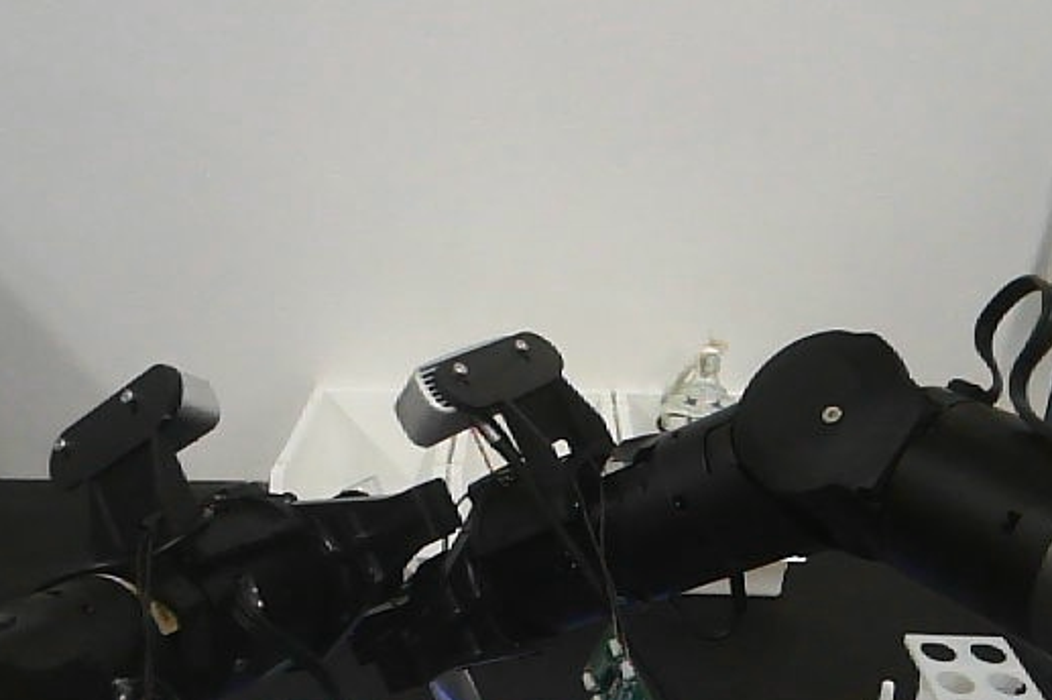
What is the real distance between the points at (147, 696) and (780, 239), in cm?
82.3
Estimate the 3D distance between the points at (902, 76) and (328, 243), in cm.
56.5
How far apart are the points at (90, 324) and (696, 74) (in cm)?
66.1
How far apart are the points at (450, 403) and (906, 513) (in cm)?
15.7
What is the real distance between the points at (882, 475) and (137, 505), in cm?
25.6
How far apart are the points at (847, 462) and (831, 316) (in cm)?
75.9
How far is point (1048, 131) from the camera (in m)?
0.94
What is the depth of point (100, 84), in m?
0.94
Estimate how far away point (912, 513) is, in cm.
28.1
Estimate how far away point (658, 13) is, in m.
0.90
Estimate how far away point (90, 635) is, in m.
0.29
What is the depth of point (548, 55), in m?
0.92
